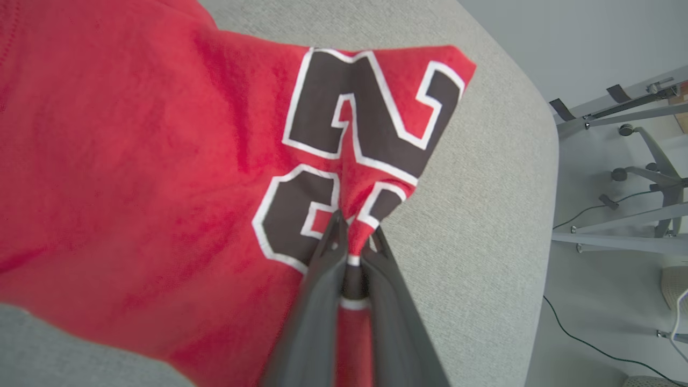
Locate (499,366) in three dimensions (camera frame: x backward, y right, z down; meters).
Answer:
(-0.222, 0.135, 0.150)

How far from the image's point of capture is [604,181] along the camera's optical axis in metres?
1.29

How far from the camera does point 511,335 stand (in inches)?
9.21

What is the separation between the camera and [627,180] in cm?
137.1

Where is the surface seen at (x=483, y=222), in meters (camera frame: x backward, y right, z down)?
(-0.246, 0.132, 0.029)

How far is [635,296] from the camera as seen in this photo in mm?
1325

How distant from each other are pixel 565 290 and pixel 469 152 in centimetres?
122.2

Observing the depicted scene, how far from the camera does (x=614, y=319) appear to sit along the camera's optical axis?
1.18 metres

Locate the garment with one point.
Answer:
(135, 161)

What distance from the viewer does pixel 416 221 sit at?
8.25 inches

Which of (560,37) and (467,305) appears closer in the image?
(467,305)

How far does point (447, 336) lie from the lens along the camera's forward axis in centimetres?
20.9

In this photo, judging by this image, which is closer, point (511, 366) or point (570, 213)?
point (511, 366)

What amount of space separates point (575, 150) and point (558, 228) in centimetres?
44.7

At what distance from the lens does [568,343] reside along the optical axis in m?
1.02

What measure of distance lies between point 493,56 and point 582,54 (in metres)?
0.24

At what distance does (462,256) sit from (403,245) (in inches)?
2.57
